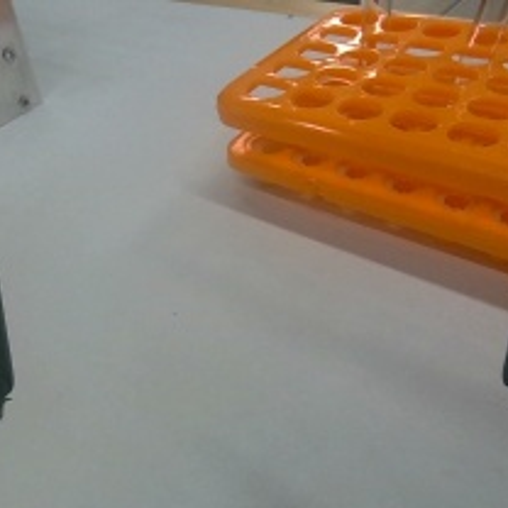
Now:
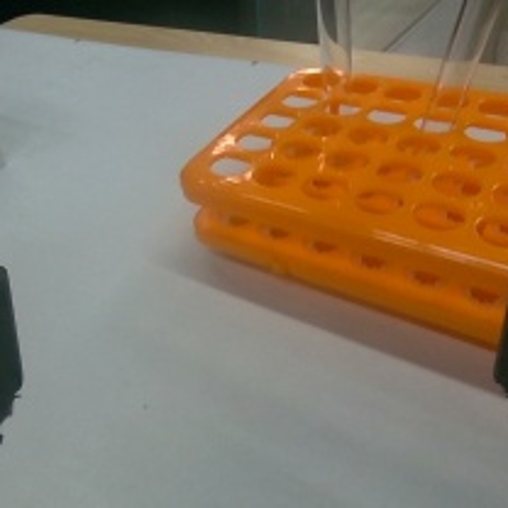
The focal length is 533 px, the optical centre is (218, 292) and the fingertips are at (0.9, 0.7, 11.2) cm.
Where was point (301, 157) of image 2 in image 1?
[337, 84]
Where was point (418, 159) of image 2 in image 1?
[454, 88]
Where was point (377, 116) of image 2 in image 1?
[413, 51]
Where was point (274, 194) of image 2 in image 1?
[310, 116]
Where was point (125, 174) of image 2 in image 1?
[160, 112]
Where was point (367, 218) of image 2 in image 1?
[401, 137]
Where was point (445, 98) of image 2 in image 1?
[484, 35]
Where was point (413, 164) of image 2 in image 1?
[449, 92]
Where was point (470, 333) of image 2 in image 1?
[498, 254]
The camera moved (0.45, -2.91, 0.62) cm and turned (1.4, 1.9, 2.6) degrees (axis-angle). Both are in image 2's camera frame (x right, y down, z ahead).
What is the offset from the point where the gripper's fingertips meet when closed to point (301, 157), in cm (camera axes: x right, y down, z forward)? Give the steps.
Match in image 1: (337, 84)
Lens distortion: small
Without the rotation = (337, 84) rotated by (-1.4, -1.9, -2.6) degrees = (308, 95)
Shift in y = 95 - 157 = -62 px
Pixels from centre = 95 - 292 = -197 px
Depth = (focal length * move down - pixels from centre * move ahead) / shift = (533 * (-2.91) - (-197) * 0.62) / (-62) = (-1551.03 - (-122.14)) / (-62) = -1428.89 / (-62) = 23.0 cm
Right of the camera = (x - centre x) * depth / focal length = (301 - 218) * 23.0 / 533 = 3.6 cm
Down from the camera = (y - centre y) * depth / focal length = (157 - 292) * 23.0 / 533 = -5.8 cm
From the fingertips = (right, down, depth) - fingertips = (3.6, -5.8, 23.0) - (0.9, 0.7, 11.2) = (2.7, -6.5, 11.8) cm
Would the fingertips close on that exact spot? no
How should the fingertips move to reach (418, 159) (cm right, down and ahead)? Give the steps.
Match in image 1: (454, 88)
Lens distortion: small
Without the rotation = (454, 88) rotated by (-1.4, -1.9, -2.6) degrees = (422, 96)
Shift in y = 96 - 159 = -63 px
Pixels from centre = 96 - 292 = -196 px
Depth = (focal length * move down - pixels from centre * move ahead) / shift = (533 * (-2.91) - (-196) * 0.62) / (-63) = (-1551.03 - (-121.52)) / (-63) = -1429.51 / (-63) = 22.7 cm
Right of the camera = (x - centre x) * depth / focal length = (418 - 218) * 22.7 / 533 = 8.5 cm
Down from the camera = (y - centre y) * depth / focal length = (159 - 292) * 22.7 / 533 = -5.7 cm
From the fingertips = (right, down, depth) - fingertips = (8.5, -5.7, 22.7) - (0.9, 0.7, 11.2) = (7.6, -6.4, 11.5) cm
Would the fingertips close on that exact spot? no
